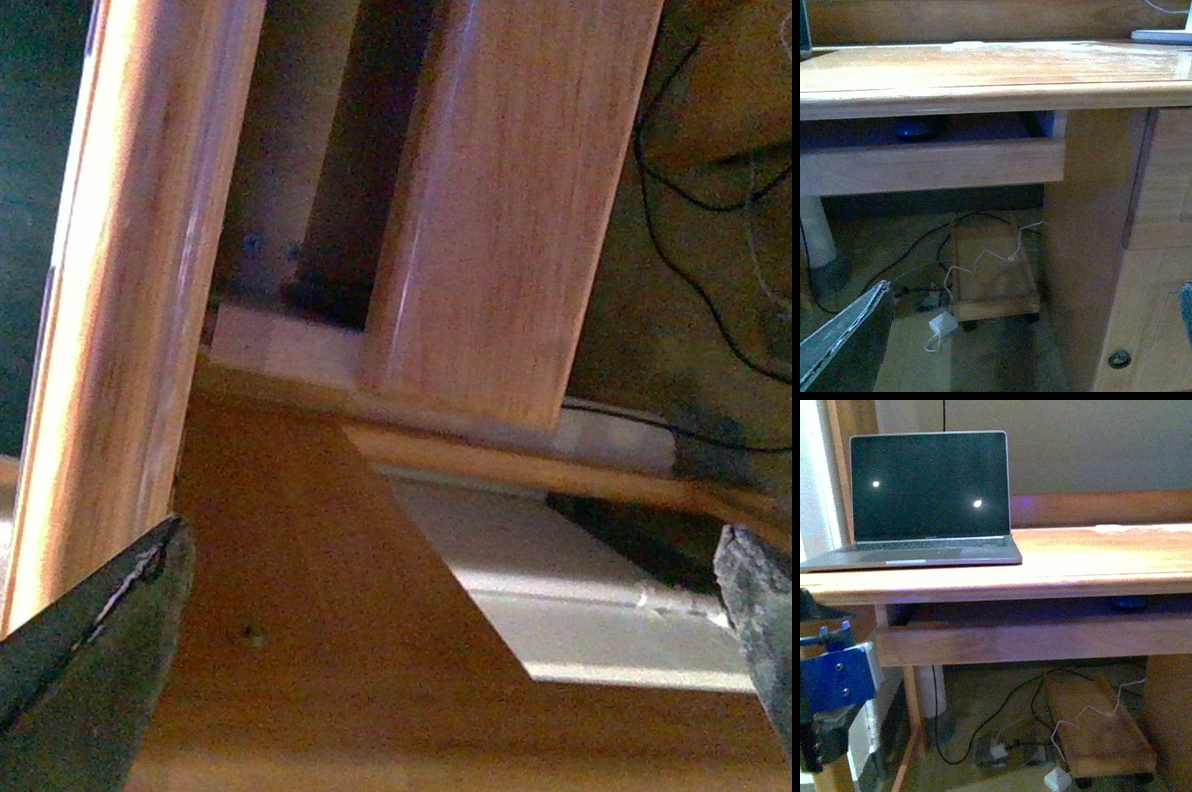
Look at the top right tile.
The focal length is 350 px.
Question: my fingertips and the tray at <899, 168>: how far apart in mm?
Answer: The fingertips are 289 millimeters from the tray at <899, 168>.

